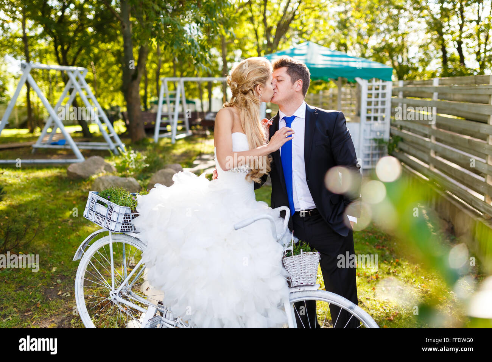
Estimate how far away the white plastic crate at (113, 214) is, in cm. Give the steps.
Opposite edges: (85, 205), (135, 229)
True size ≈ 39.0 cm
Apparent size = √((135 − 85)² + (229 − 205)²) = 55 px
Focal length ≈ 400 px
Depth = focal length × true size ÷ apparent size = 400 × 39.0 ÷ 55 = 283.6 cm
